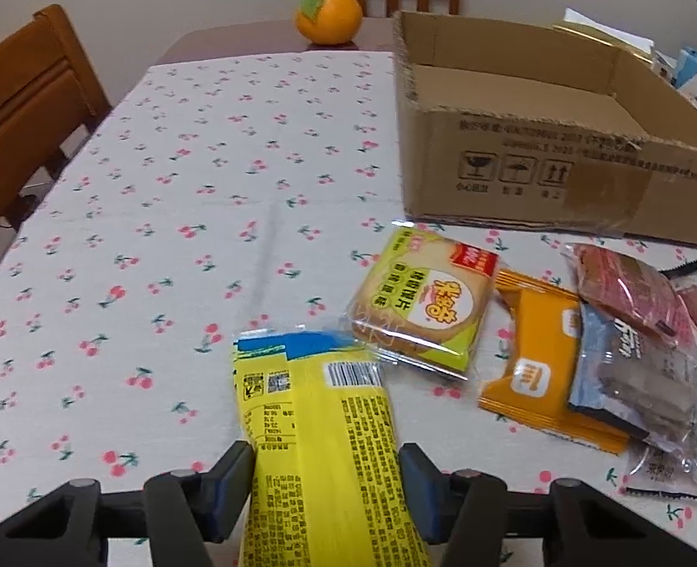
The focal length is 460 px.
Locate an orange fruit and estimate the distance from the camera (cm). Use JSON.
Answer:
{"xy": [328, 18], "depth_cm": 48.4}

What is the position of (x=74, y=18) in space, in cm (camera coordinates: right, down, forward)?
(-83.7, -87.8, 110.3)

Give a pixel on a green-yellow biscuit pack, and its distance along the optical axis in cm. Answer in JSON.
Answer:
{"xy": [423, 301], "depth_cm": 21.2}

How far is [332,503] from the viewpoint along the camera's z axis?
13.1 cm

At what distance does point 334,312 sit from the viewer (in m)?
0.24

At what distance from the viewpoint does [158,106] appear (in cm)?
42.2

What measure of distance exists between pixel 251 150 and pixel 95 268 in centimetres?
15.1

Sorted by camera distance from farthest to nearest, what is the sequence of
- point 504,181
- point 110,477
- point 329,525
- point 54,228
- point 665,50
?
point 665,50 > point 54,228 > point 504,181 > point 110,477 > point 329,525

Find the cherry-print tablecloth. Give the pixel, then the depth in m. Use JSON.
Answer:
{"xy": [184, 186], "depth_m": 0.319}

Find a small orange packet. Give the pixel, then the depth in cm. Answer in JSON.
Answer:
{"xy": [537, 373], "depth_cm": 18.1}

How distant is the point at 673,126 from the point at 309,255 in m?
0.34

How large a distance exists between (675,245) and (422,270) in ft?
0.70

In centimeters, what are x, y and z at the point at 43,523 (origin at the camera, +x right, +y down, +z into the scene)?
(-6.1, 4.6, 6.8)

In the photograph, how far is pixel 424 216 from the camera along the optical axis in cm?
27.9

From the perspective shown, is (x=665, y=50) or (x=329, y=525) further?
(x=665, y=50)

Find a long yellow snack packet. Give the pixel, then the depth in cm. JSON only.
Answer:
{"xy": [314, 422], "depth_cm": 15.4}

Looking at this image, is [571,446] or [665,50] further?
[665,50]

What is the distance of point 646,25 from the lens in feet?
3.50

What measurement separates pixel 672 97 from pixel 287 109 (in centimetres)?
35.2

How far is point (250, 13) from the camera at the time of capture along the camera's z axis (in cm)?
116.3

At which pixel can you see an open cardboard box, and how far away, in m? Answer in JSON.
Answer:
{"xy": [569, 186], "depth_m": 0.253}

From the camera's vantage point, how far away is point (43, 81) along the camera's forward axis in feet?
1.30

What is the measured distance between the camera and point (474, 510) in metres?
0.08
